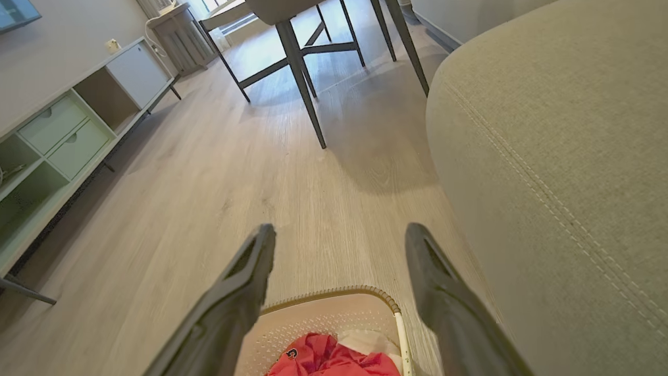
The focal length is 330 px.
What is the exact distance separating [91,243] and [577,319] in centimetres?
174.5

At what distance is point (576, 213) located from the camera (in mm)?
246

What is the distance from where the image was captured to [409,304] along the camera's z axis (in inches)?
23.50

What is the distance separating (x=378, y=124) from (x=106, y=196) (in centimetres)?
159.4

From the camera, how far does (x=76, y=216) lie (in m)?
1.776

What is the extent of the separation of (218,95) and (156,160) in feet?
2.258

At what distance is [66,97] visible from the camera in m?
1.714

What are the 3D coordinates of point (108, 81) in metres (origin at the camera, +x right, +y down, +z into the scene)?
(-1.484, -0.705, 2.111)

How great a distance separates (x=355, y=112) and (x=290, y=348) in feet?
2.983

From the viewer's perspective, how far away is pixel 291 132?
4.502ft

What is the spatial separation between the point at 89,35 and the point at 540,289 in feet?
11.219

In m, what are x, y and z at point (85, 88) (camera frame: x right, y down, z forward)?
(-1.651, -0.661, 2.119)

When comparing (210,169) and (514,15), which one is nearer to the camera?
(514,15)

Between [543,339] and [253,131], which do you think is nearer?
[543,339]

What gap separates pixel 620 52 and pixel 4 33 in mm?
2850

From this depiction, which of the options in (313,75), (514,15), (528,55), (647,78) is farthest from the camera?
(313,75)

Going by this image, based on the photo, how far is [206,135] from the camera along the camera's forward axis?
181.7 centimetres

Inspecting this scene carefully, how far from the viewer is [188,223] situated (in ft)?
3.887

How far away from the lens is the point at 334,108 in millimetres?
1361

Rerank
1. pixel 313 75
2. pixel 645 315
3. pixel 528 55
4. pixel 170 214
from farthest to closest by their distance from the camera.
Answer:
pixel 313 75 → pixel 170 214 → pixel 528 55 → pixel 645 315

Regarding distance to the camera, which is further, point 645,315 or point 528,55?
point 528,55

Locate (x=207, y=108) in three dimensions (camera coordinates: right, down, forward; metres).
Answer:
(-0.856, -0.538, 2.196)

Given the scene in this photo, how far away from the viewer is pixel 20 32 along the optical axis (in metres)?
2.015
